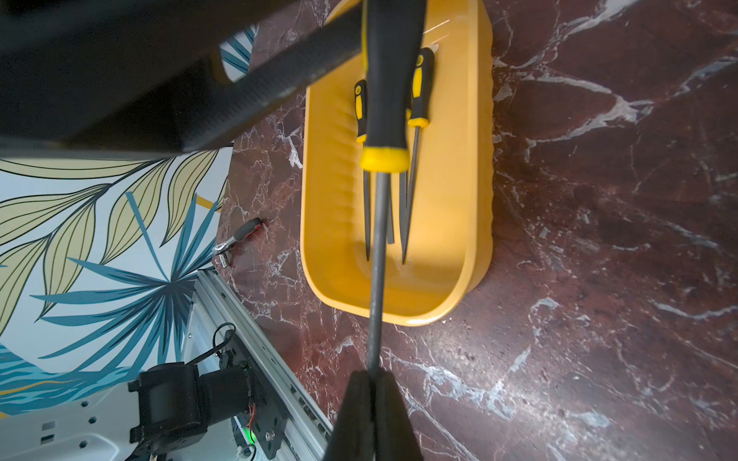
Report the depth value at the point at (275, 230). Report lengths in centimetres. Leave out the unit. 42.2
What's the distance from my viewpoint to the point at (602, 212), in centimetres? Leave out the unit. 16.7
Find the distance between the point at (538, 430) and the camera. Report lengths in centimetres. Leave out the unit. 18.3
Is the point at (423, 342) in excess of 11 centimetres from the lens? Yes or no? yes
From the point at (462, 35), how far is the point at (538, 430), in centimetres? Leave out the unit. 27.9
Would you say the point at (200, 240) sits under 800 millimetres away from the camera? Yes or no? yes
